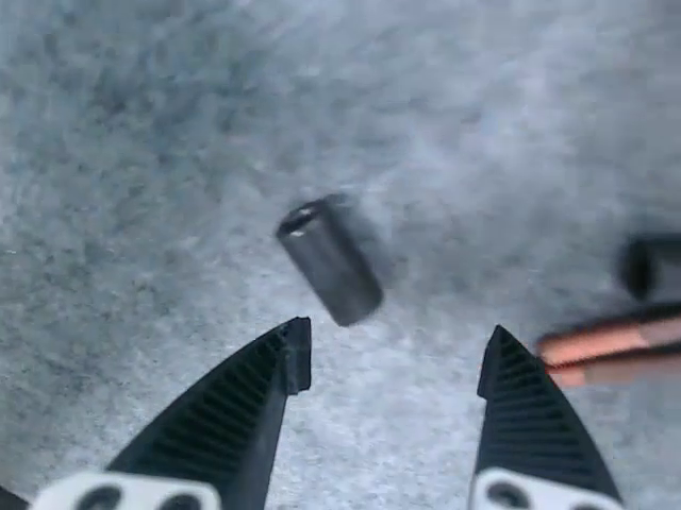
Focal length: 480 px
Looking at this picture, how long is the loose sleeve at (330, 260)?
approximately 37 millimeters
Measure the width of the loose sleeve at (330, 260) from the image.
approximately 17 millimeters
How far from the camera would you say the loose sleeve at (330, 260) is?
approximately 130 millimeters
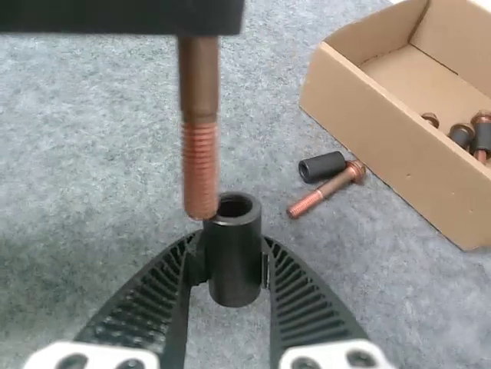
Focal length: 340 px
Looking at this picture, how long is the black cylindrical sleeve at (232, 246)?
approximately 41 millimeters
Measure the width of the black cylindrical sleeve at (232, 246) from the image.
approximately 19 millimeters
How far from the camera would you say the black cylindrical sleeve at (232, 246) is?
approximately 111 millimeters
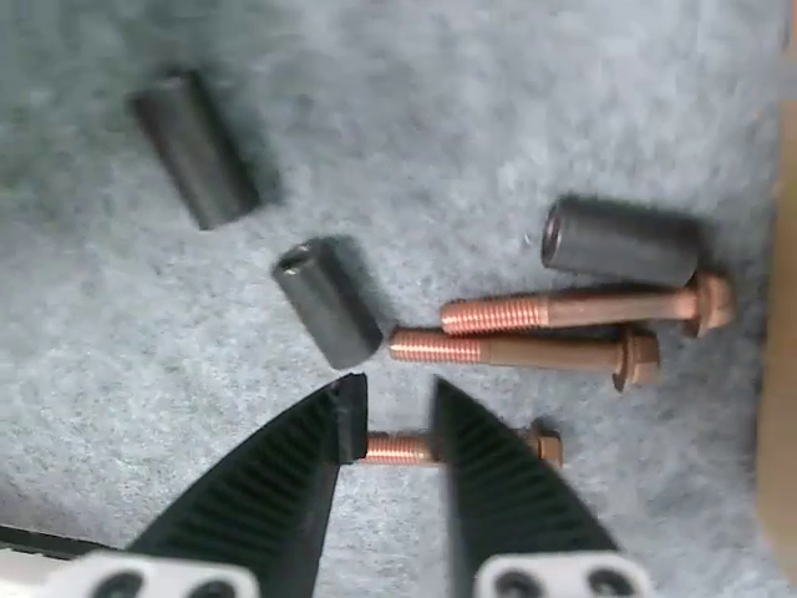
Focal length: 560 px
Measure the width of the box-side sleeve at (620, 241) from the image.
approximately 19 millimeters
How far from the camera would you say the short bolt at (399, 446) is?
approximately 187 millimeters
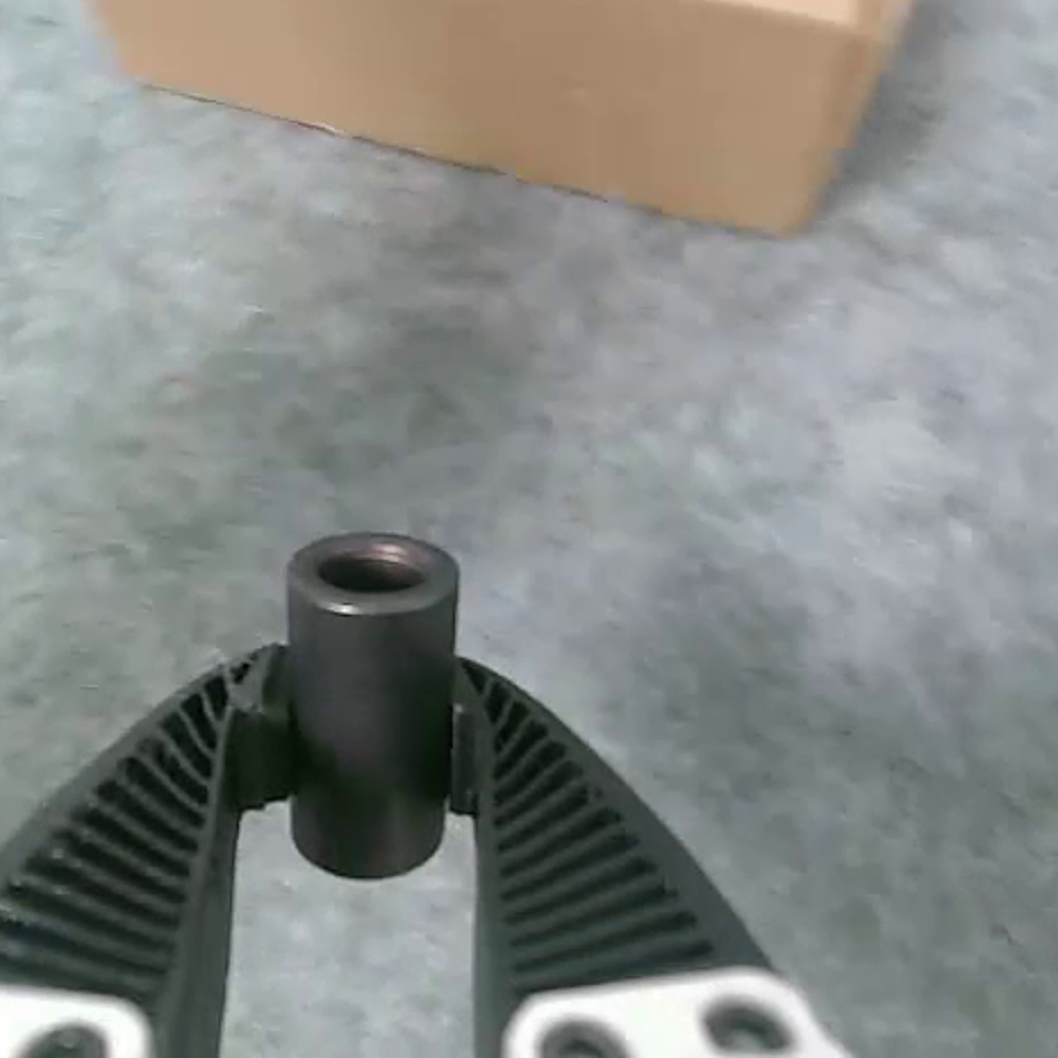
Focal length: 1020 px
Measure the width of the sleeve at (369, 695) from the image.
approximately 19 millimeters
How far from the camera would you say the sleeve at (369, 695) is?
approximately 111 millimeters
